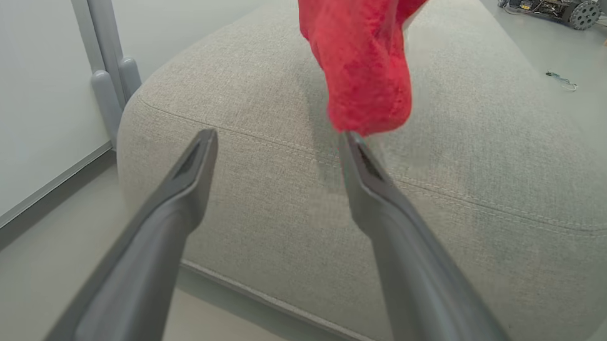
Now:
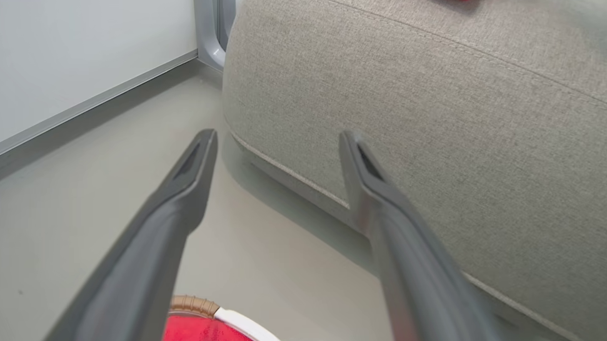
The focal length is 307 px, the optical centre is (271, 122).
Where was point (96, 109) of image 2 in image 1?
[9, 223]
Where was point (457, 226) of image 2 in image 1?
[340, 302]
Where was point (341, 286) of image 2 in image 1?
out of view
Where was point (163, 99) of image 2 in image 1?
[81, 198]
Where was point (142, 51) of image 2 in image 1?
[48, 159]
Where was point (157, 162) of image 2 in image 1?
[75, 271]
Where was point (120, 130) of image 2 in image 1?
[35, 242]
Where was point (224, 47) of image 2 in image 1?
hidden
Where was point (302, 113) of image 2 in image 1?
hidden
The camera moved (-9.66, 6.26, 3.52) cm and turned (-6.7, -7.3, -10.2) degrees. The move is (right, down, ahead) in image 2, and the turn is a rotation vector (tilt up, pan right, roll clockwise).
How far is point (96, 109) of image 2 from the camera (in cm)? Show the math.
Same point in image 1: (9, 223)
Lens distortion: too large to triangulate
Estimated depth ≈ 58.5 cm
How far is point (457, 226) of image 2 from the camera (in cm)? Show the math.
Same point in image 1: (340, 302)
Lens distortion: small
Without the rotation = (340, 302) rotated by (6.7, 7.3, 10.2) degrees = (347, 273)
Shift in x = 347 − 457 = -110 px
Pixels from centre = 347 − 271 = 76 px
Depth = (focal length × move right − pixels from centre × move ahead) / shift = (307 × (-9.66) − 76 × 3.52) / (-110) = (-2965.62 − 267.52) / (-110) = -3233.14 / (-110) = 29.4 cm
